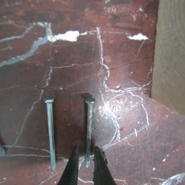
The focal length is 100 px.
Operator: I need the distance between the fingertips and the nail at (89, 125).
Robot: 1.0 inches
